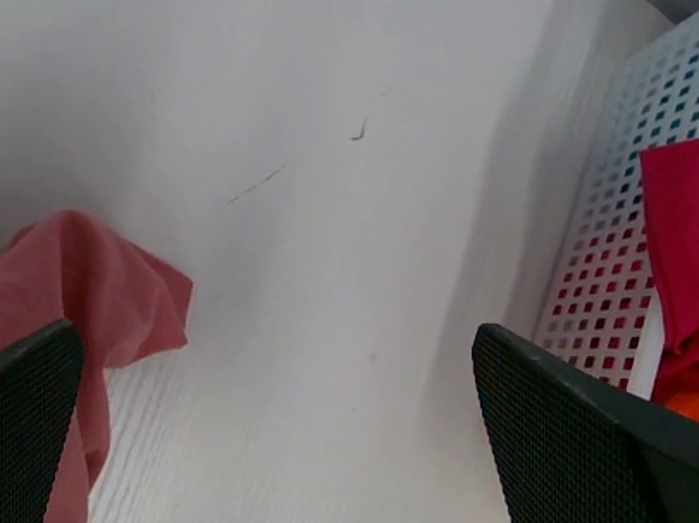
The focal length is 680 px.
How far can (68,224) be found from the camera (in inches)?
8.90

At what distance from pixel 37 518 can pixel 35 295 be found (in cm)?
9.7

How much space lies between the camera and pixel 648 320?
0.314 meters

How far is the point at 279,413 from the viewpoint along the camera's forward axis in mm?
330

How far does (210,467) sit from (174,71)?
185 millimetres

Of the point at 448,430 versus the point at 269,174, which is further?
the point at 448,430

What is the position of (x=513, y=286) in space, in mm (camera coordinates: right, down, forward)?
(97, 15, 412)

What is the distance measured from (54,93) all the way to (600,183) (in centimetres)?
31.1

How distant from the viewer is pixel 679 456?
8.1 cm

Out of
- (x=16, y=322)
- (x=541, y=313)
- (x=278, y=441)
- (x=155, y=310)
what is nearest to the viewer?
(x=16, y=322)

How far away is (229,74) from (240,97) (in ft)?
0.038

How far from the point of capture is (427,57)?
0.384 meters

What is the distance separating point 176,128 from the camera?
306 mm

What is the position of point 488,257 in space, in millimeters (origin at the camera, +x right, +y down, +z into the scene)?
(80, -3, 402)

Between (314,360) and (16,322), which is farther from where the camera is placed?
(314,360)

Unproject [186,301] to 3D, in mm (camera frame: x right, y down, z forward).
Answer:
(-75, 18, 304)

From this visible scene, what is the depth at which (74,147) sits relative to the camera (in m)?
0.281

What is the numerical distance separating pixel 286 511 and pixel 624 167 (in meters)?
0.268

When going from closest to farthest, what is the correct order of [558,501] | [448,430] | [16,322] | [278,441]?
[558,501] → [16,322] → [278,441] → [448,430]

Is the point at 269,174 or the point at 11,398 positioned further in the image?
the point at 269,174

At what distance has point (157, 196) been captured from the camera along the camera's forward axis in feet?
0.985

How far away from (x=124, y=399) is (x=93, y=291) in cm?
8.2

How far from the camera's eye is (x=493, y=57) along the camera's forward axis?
16.12 inches
